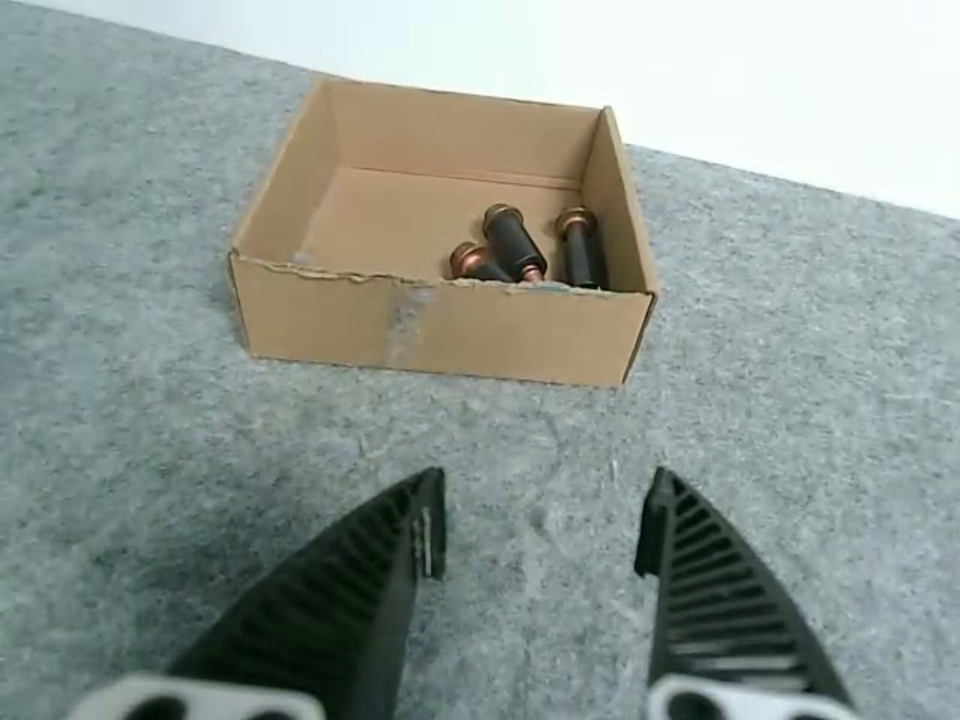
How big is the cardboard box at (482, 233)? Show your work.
Real size ≈ 14.9 cm
Edge pixels: (247, 213), (648, 248)
Size in the image = sqrt((648 - 247)^2 + (248 - 213)^2) = 403 px
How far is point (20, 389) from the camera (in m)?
0.24
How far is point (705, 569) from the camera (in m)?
0.10
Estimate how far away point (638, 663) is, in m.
0.20
